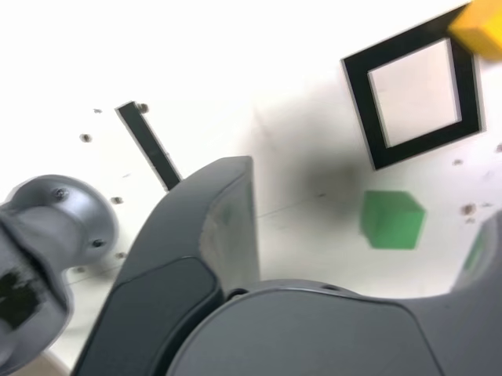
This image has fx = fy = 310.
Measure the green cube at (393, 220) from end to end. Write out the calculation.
Physical size ≈ 5.8 cm
Endpoints: (361, 220), (423, 220)
Apparent size = 423 - 361 = 62 px
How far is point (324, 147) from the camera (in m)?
0.28
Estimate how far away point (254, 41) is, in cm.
24.0
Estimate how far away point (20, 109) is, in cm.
26.8
